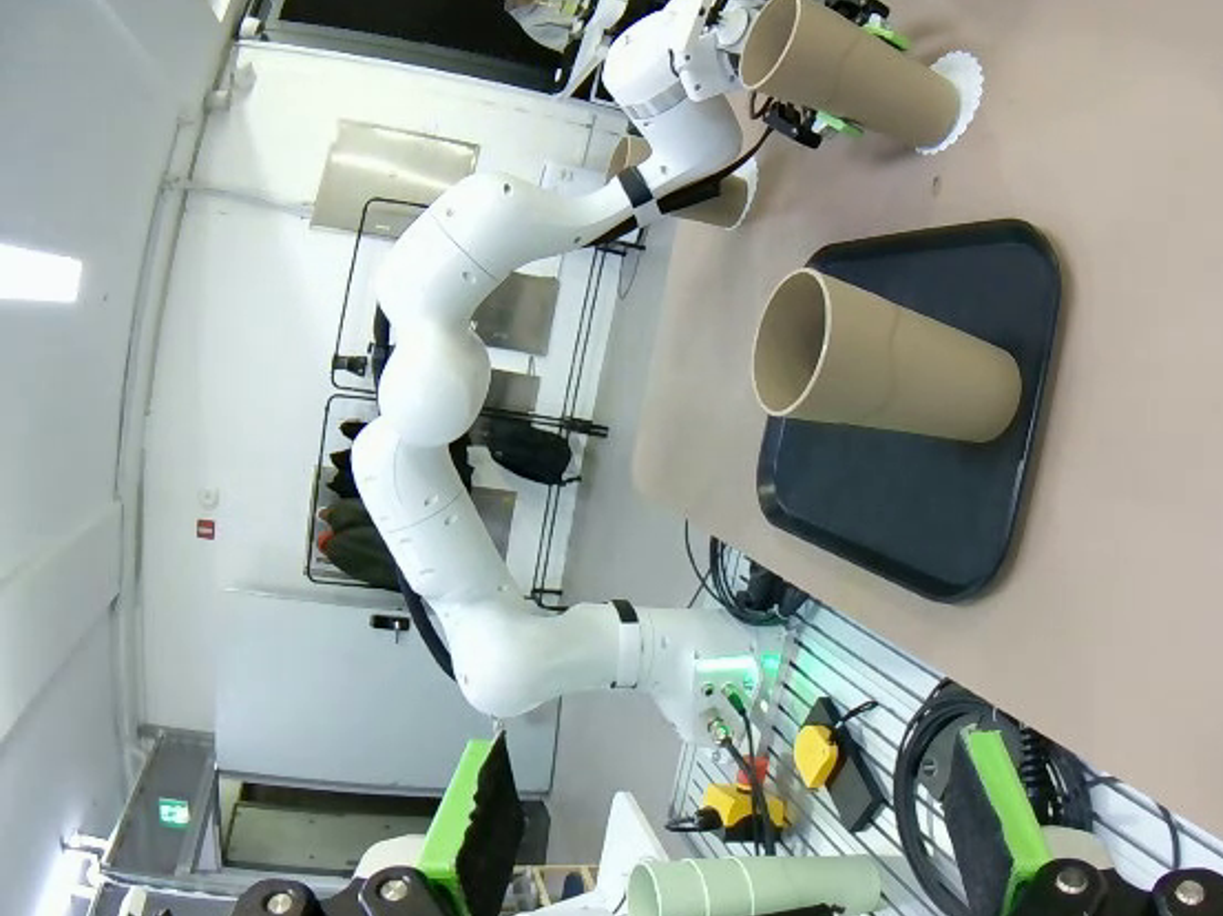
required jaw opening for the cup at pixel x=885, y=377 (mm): 74
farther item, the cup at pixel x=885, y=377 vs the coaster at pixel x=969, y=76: coaster
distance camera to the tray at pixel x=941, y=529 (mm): 548
